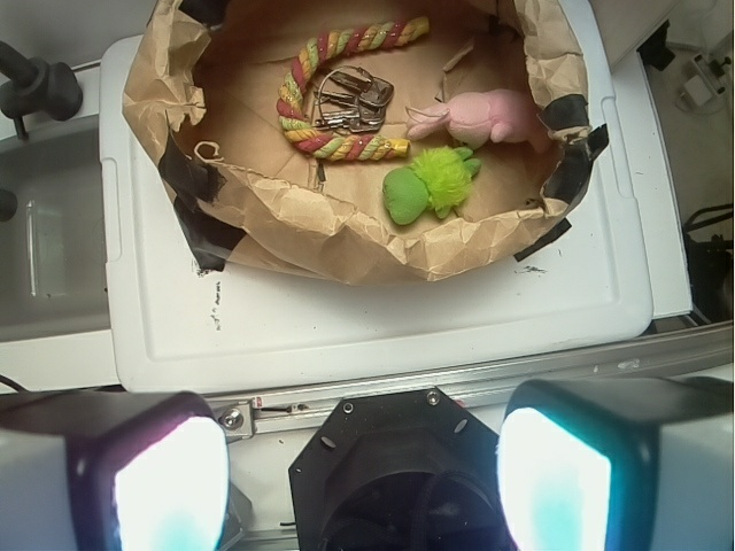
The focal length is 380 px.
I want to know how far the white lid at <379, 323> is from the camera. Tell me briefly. Roughly 30.1cm from the viewpoint.
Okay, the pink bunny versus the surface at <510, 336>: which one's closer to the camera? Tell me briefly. The pink bunny is closer to the camera.
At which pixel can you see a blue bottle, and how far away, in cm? I'd need a view that shows the blue bottle, and this one doesn't.
